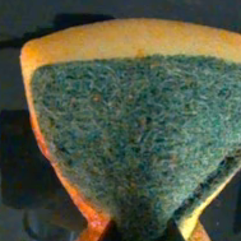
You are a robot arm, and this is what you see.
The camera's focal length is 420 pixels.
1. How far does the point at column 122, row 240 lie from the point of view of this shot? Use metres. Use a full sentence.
The camera is separated from the point at column 122, row 240 by 0.085 metres.
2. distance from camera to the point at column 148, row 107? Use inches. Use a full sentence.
The estimated depth of the point at column 148, row 107 from the camera is 3.3 inches.
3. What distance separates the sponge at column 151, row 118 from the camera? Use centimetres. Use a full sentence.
Seen from the camera, the sponge at column 151, row 118 lies at a depth of 8.5 centimetres.
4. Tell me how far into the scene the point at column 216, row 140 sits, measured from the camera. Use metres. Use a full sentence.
In camera coordinates, the point at column 216, row 140 has a depth of 0.088 metres.
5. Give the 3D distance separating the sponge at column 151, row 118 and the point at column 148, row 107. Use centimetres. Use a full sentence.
The distance separating the sponge at column 151, row 118 and the point at column 148, row 107 is roughly 0.2 centimetres.
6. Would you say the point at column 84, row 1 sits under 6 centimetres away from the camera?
no
